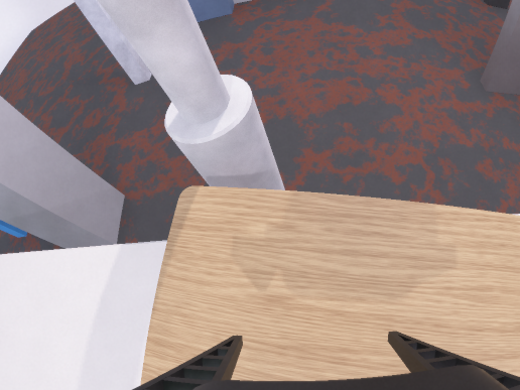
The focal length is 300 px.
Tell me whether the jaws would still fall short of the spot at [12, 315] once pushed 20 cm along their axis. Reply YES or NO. NO
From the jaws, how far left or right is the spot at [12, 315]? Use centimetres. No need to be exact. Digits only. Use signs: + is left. 35
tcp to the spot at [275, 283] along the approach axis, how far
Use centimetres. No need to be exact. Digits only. 6
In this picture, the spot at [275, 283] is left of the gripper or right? left
